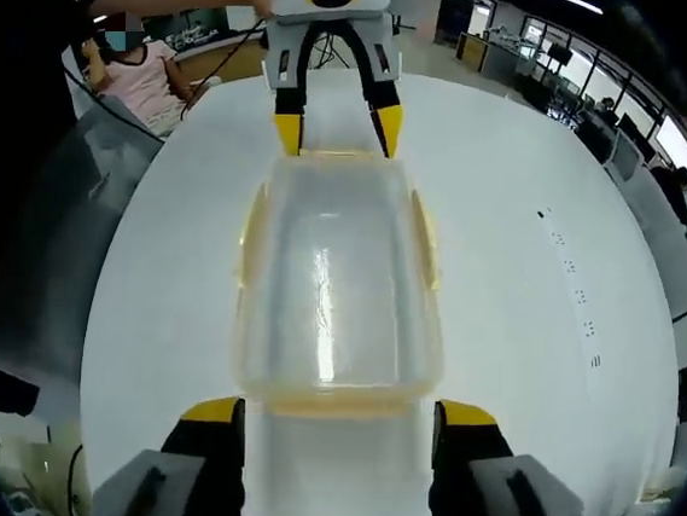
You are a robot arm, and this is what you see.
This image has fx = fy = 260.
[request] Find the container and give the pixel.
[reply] x=336, y=278
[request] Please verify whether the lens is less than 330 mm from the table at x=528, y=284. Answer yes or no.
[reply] yes
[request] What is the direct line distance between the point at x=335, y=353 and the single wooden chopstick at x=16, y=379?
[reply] no single wooden chopstick in view
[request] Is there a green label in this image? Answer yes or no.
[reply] no
